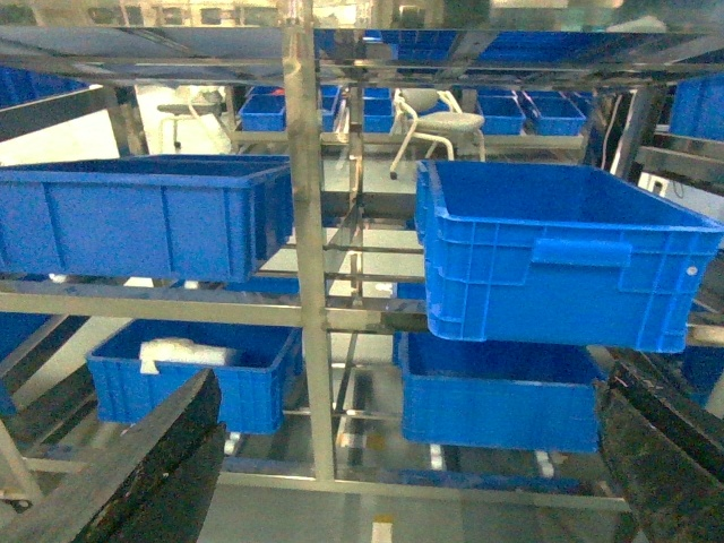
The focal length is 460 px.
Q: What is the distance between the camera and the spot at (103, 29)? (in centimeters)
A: around 56.8 cm
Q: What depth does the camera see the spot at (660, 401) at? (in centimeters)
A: around 8.3 cm
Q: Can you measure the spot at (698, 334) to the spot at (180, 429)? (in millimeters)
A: around 776 mm
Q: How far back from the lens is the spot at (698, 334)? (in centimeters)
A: around 66.3 cm
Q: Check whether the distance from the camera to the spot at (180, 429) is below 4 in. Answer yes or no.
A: yes
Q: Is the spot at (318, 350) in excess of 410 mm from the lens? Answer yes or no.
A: yes
